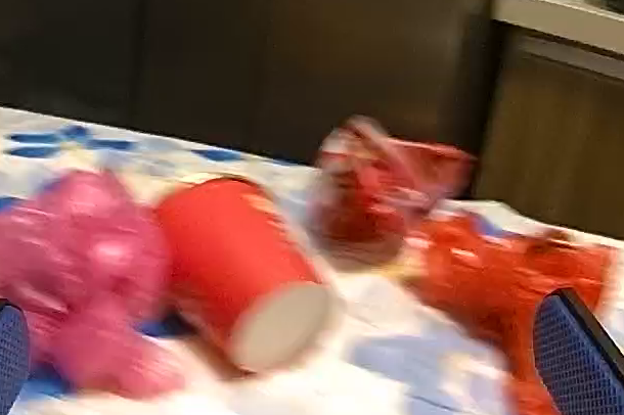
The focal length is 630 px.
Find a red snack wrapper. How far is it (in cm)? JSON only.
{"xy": [377, 186], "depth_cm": 34.2}
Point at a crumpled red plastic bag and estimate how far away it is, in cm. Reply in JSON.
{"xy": [505, 288], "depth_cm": 28.8}
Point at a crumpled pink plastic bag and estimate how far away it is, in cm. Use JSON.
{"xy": [60, 273], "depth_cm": 22.2}
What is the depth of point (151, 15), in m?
1.257
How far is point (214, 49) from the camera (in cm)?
114.8
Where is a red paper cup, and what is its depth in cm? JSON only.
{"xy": [244, 283], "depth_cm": 24.9}
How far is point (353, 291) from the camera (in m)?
0.332
